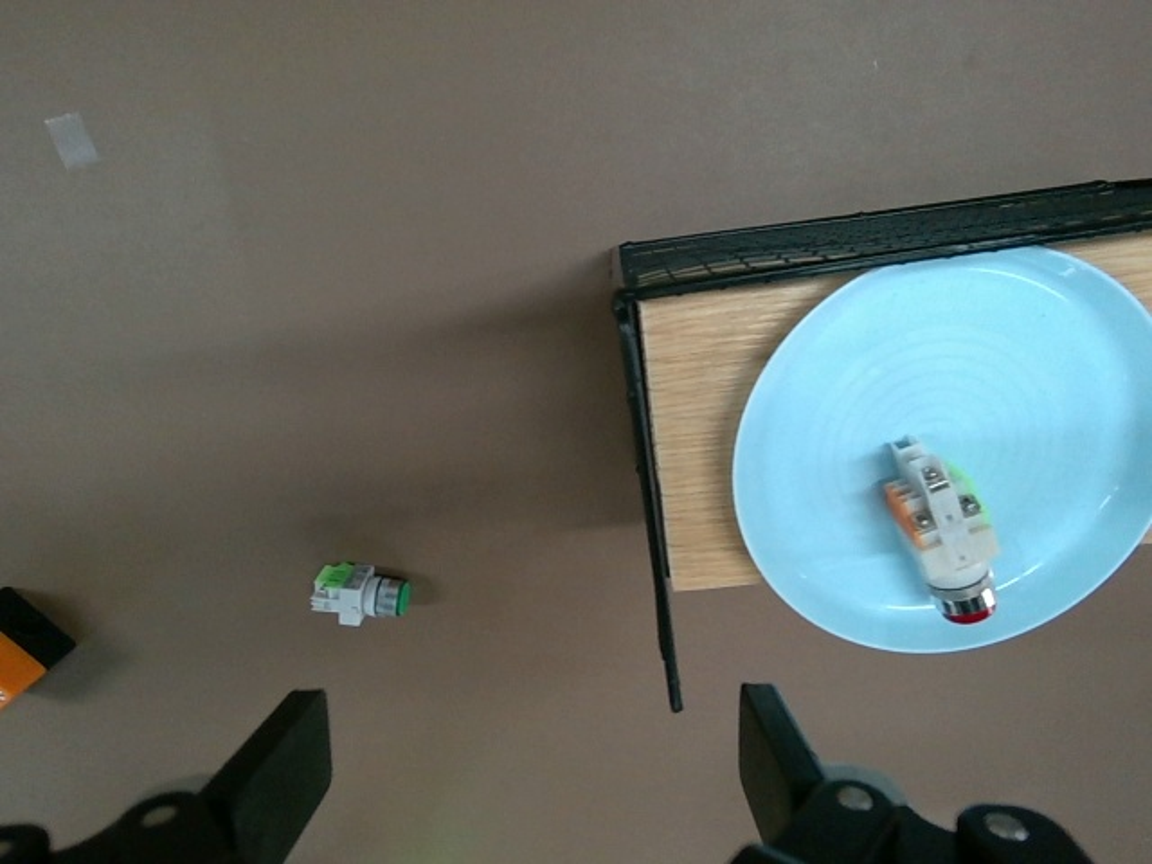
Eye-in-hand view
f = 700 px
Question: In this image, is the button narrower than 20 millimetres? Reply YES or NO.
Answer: NO

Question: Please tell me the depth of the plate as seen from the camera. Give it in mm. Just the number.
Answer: 323

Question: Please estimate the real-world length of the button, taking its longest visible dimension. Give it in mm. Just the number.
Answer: 86

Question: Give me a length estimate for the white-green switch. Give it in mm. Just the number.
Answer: 69

